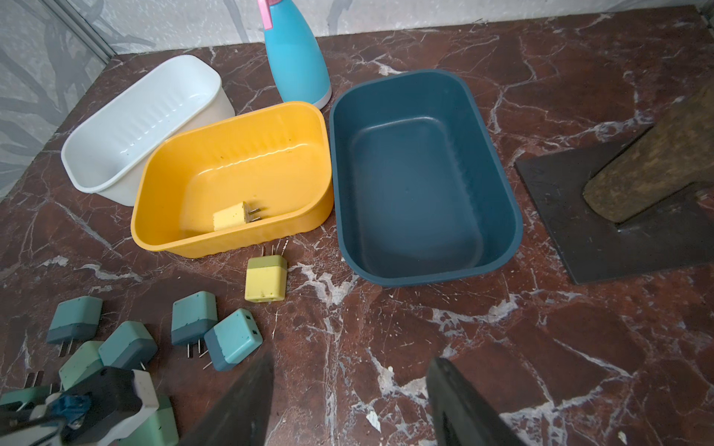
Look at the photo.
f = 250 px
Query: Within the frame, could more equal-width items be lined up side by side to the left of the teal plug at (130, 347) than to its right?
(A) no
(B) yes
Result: A
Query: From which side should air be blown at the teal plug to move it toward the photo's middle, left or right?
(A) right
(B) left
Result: B
